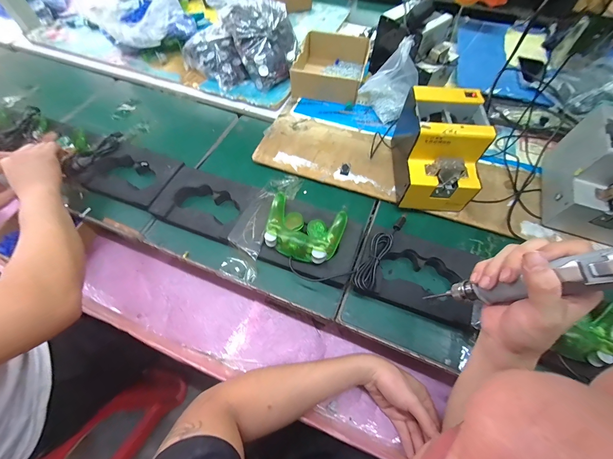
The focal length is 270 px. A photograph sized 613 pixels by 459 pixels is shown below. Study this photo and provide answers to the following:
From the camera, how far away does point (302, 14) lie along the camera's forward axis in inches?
39.48

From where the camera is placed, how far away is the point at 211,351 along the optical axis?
509mm

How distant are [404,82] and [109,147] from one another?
0.703m

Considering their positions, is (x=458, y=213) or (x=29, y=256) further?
(x=458, y=213)

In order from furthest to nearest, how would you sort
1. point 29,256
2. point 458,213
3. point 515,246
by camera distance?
point 458,213 → point 29,256 → point 515,246

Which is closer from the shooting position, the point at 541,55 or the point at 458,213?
the point at 458,213

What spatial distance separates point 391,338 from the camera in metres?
0.431

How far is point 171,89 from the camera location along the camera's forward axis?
763 mm

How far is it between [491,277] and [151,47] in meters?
0.962

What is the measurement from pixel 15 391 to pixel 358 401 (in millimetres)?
596

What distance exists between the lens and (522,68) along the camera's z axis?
0.713m

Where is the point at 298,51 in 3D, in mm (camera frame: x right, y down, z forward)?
(-21, -493, 741)

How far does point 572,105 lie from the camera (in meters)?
0.634

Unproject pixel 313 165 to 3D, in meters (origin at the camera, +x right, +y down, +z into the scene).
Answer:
(0.015, -0.143, 0.602)

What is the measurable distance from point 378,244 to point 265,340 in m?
0.282

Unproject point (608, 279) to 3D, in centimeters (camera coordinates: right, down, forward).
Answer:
(22.8, 3.8, 20.3)

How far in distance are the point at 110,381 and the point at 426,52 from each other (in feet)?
3.448

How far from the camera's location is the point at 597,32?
686 mm

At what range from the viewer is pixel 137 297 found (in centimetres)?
56.5

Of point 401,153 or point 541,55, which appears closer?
point 401,153

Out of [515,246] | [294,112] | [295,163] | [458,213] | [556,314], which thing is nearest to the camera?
[556,314]

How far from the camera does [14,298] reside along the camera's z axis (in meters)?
0.341

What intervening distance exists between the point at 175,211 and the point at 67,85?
62.7 centimetres
